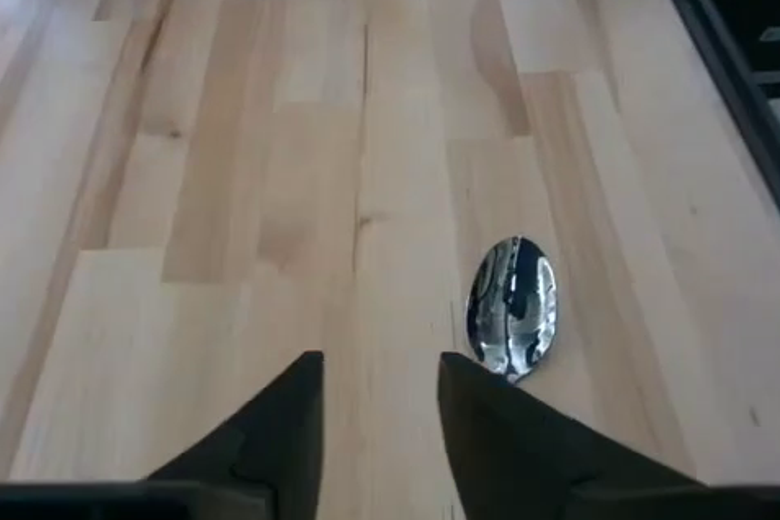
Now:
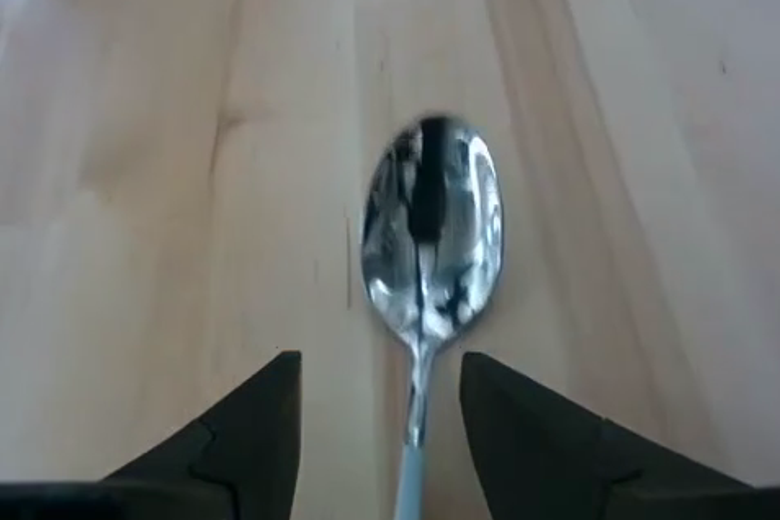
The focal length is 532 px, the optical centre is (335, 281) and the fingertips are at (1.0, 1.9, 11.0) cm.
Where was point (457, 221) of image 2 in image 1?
[531, 307]
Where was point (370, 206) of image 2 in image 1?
[473, 291]
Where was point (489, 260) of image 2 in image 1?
[548, 329]
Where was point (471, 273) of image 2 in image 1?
[538, 337]
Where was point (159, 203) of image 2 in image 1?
[318, 275]
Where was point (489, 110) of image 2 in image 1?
[541, 229]
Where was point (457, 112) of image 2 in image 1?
[521, 230]
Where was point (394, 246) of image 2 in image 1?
[491, 319]
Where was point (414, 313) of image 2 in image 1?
[504, 358]
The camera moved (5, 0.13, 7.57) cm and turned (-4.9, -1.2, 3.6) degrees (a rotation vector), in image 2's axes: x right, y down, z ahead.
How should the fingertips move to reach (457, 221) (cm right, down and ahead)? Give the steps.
Same point in image 1: (531, 307)
Lens distortion: small
With the camera's turn undone = (531, 307) rotated by (4.9, 1.2, -3.6) degrees = (544, 249)
Shift in x = 544 - 457 = 87 px
Pixels from centre = 544 - 335 = 209 px
Depth = (focal length * move right - pixels from centre * move ahead) / shift = (532 * 5 - 209 * 7.57) / 87 = (2660 - 1582.13) / 87 = 1077.87 / 87 = 12.4 cm
Right of the camera = (x - centre x) * depth / focal length = (457 - 335) * 12.4 / 532 = 2.8 cm
Down from the camera = (y - centre y) * depth / focal length = (221 - 281) * 12.4 / 532 = -1.4 cm
From the fingertips = (right, down, depth) - fingertips = (2.8, -1.4, 12.4) - (1.0, 1.9, 11.0) = (1.8, -3.3, 1.4) cm
If I closed now, would that point be between the fingertips? no
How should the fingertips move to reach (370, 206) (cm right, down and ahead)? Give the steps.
Same point in image 1: (473, 291)
Lens distortion: small
With the camera's turn undone = (473, 291) rotated by (4.9, 1.2, -3.6) degrees = (484, 236)
Shift in x = 484 - 370 = 114 px
Pixels from centre = 484 - 335 = 149 px
Depth = (focal length * move right - pixels from centre * move ahead) / shift = (532 * 5 - 149 * 7.57) / 114 = (2660 - 1127.93) / 114 = 1532.07 / 114 = 13.4 cm
Right of the camera = (x - centre x) * depth / focal length = (370 - 335) * 13.4 / 532 = 0.9 cm
Down from the camera = (y - centre y) * depth / focal length = (206 - 281) * 13.4 / 532 = -1.9 cm
From the fingertips = (right, down, depth) - fingertips = (0.9, -1.9, 13.4) - (1.0, 1.9, 11.0) = (-0.1, -3.8, 2.4) cm
If I closed now, would that point be between the fingertips? no
